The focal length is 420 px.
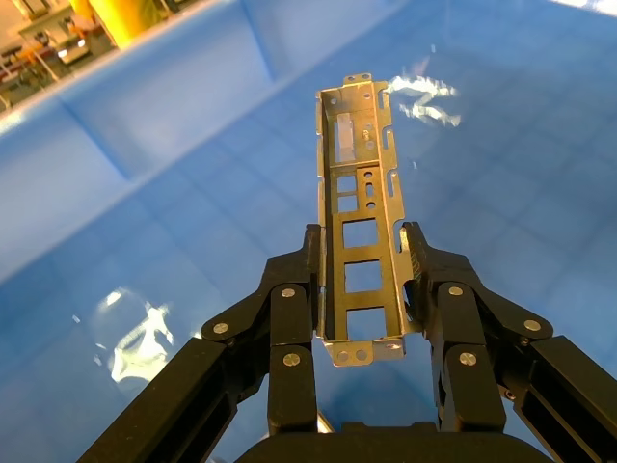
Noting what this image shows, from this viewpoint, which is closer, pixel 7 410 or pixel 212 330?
pixel 212 330

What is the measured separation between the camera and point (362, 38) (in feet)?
1.09

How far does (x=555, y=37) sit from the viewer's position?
0.29m

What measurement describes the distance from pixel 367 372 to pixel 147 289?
0.407 ft

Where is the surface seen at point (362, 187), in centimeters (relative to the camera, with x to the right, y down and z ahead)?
(2.4, -1.9, 18.2)

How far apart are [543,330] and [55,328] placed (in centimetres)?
22.8

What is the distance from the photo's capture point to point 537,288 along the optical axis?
0.593 feet

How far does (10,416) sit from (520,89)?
332mm

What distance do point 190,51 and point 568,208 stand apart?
9.09 inches

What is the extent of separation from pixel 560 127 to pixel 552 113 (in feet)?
0.04

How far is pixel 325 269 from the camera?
0.16m

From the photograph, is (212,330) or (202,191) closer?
(212,330)

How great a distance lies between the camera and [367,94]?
0.677 feet

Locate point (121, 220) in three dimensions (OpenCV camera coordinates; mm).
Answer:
(-113, -7, 262)

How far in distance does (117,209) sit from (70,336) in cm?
8.2

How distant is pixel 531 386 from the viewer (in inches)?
3.89

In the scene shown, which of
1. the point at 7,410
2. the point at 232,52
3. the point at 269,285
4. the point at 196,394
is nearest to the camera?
the point at 196,394

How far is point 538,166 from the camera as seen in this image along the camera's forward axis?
0.727 feet

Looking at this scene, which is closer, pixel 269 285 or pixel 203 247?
pixel 269 285

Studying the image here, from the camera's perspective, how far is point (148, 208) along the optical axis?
0.26 metres

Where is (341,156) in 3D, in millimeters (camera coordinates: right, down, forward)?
(16, -35, 195)

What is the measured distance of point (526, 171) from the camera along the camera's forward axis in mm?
221

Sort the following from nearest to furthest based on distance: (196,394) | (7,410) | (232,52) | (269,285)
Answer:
(196,394), (269,285), (7,410), (232,52)
